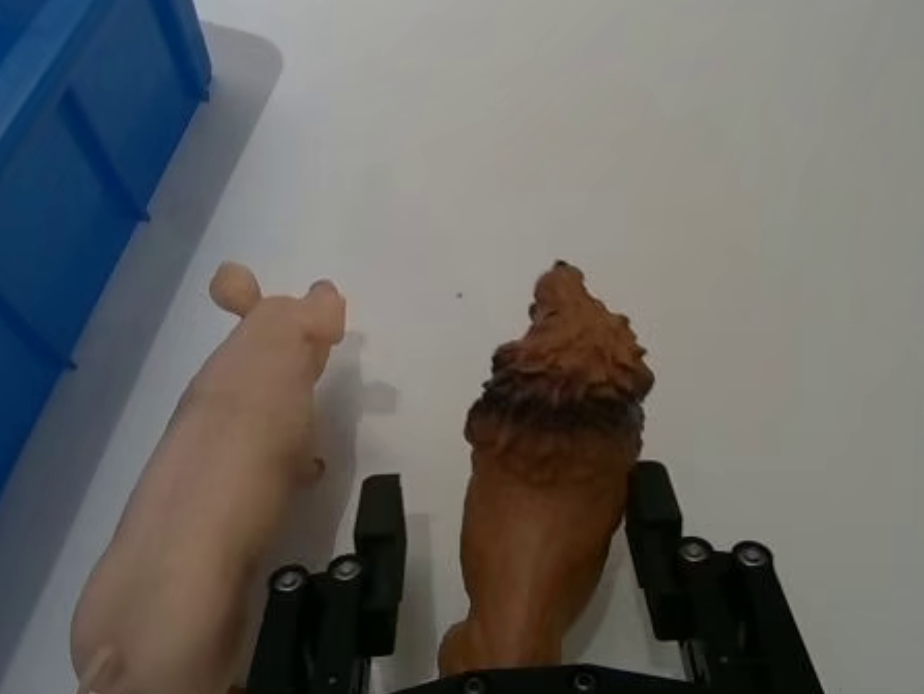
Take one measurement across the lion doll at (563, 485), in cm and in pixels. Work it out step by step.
Physical span ≈ 3.0 cm
Edge pixels: (472, 461), (624, 501)
Span in the image = √((624 − 472)² + (501 − 461)²) = 157 px
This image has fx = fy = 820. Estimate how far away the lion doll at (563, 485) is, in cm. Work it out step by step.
Distance = focal length × physical span ÷ span in the image = 820 × 3.0 ÷ 157 = 15.7 cm
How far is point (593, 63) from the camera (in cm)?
27.5
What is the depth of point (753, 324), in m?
0.23
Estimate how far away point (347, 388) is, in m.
0.21
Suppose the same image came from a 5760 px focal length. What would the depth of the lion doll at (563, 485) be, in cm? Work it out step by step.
Distance = focal length × physical span ÷ span in the image = 5760 × 3.0 ÷ 157 = 110.1 cm
